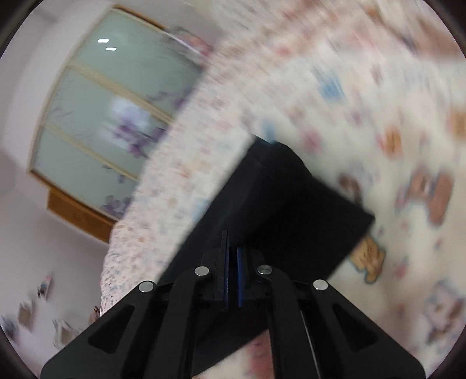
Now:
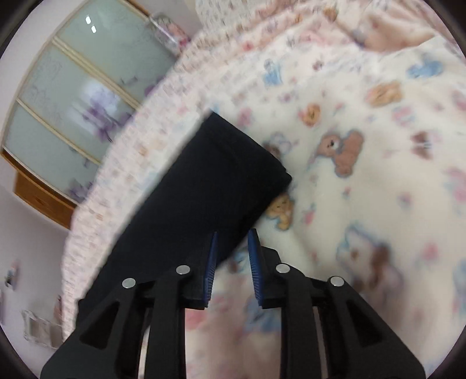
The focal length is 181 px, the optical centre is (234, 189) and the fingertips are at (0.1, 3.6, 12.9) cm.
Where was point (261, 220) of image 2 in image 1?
[345, 270]
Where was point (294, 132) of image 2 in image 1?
[374, 163]
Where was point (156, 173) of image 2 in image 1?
[204, 199]
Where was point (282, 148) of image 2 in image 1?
[363, 183]
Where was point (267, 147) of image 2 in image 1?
[345, 180]
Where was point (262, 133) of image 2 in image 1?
[337, 161]
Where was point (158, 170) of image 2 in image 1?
[206, 196]
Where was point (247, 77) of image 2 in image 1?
[298, 89]
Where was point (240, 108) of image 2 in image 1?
[301, 127]
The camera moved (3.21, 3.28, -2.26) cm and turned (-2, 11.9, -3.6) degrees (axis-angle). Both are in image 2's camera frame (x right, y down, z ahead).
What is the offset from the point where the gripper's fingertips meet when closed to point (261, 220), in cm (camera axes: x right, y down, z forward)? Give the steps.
Same point in image 1: (345, 270)
Lens distortion: too large to triangulate
Estimated depth ≈ 13.5 cm
Right of the camera = (x − centre x) × depth / focal length = (261 − 234) × 13.5 / 181 = 2.0 cm
Down from the camera = (y − centre y) × depth / focal length = (220 − 189) × 13.5 / 181 = 2.3 cm
From the fingertips = (right, down, depth) − fingertips = (2.0, 2.3, 13.5) − (0.1, 3.6, 12.9) = (1.9, -1.3, 0.6) cm
Would the fingertips close on that exact spot? maybe
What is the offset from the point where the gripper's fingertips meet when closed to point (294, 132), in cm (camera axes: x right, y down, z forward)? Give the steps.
Same point in image 1: (374, 163)
Lens distortion: large, but it mostly cancels out here
Without the rotation = (374, 163) rotated by (2, -11.9, 3.6) degrees = (323, 167)
Disparity in y = 167 − 132 = 35 px
Pixels from centre = 167 − 189 = -22 px
Depth = (focal length × move down − pixels from centre × move ahead) / disparity = (181 × 3.28 − (-22) × (-2.26)) / 35 = (593.68 − 49.72) / 35 = 543.96 / 35 = 15.5 cm
Right of the camera ≈ 5.6 cm
Down from the camera ≈ -5.3 cm
From the fingertips = (right, down, depth) − fingertips = (5.6, -5.3, 15.5) − (0.1, 3.6, 12.9) = (5.5, -8.9, 2.6) cm
Would the fingertips close on that exact spot? no
